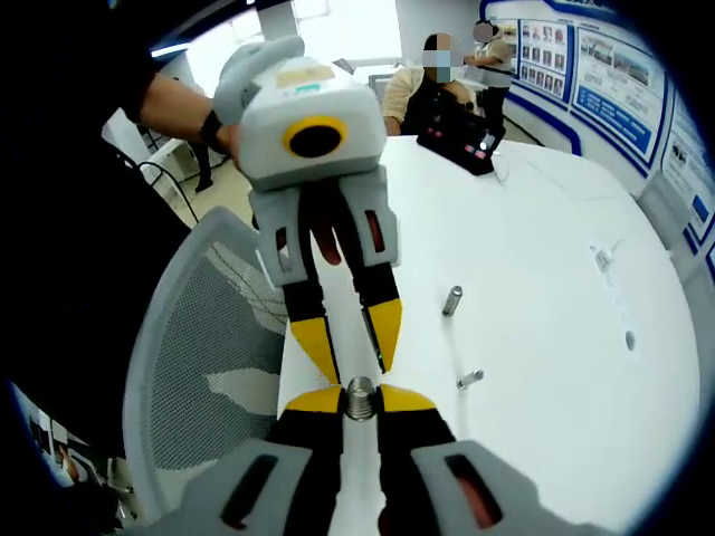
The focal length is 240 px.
(1) Quick check: how far is the surface at (436,163) from the spring at (358,395)? Write null for anything that's not in the picture.
Solution: 55.5 centimetres.
